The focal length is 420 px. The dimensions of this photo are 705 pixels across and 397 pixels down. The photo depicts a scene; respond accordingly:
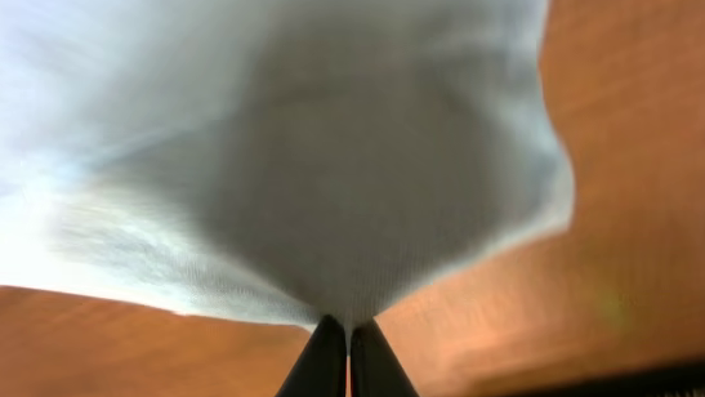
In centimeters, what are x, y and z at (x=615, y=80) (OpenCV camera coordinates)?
(9.5, -4.3, 15.0)

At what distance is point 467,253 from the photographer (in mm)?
189

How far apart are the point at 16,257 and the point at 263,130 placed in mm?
140

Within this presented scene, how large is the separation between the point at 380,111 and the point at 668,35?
10.1 cm

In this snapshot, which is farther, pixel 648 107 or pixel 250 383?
pixel 250 383

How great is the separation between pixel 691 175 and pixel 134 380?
0.300 metres

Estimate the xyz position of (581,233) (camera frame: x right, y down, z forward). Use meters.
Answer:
(0.100, 0.015, 0.184)

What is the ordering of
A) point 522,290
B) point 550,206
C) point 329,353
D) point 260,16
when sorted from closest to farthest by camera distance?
point 329,353
point 260,16
point 550,206
point 522,290

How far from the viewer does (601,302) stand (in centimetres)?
20.4

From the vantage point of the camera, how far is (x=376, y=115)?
0.153 metres

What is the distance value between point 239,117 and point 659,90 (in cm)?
15.4

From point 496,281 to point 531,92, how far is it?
9.1 centimetres

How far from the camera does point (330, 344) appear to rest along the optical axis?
7.7 cm

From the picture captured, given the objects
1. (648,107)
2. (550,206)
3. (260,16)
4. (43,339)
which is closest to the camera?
(260,16)

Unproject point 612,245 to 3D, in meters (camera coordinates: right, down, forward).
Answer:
(0.116, 0.021, 0.187)

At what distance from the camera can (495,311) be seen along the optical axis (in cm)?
20.9

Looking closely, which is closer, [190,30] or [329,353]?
[329,353]

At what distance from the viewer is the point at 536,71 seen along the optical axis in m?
0.148

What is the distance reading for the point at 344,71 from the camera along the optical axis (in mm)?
145

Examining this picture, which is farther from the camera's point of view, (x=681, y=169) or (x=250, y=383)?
(x=250, y=383)

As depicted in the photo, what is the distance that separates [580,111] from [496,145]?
0.107 ft

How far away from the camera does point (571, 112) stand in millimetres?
156

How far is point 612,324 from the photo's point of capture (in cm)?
21.1
